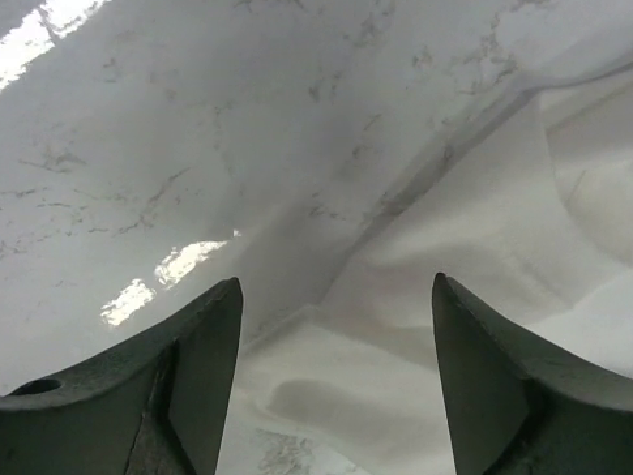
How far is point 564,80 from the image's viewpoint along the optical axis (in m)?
0.170

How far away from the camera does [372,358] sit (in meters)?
0.190

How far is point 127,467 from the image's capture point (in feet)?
0.234

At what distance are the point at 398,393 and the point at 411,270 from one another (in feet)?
0.172

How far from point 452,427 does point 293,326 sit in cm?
7.7

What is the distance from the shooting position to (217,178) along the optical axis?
16.0 centimetres

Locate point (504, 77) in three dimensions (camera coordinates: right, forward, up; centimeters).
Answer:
(6.2, 16.5, 5.3)

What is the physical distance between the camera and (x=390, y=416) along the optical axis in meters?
0.204

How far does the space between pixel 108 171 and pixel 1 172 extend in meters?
0.028

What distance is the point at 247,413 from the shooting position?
0.198m

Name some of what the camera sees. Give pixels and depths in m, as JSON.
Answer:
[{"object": "white t-shirt", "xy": [477, 226], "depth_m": 0.174}]

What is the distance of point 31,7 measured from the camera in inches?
5.10

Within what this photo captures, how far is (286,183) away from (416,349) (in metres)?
0.081

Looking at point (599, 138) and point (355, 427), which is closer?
point (599, 138)

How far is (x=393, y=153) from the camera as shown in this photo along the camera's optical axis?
16.9 cm

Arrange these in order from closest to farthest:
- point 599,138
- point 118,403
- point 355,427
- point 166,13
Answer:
point 118,403 → point 166,13 → point 599,138 → point 355,427

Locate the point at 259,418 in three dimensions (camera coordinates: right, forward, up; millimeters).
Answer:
(-22, 198, -69)

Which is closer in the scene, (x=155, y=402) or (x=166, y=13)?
(x=155, y=402)
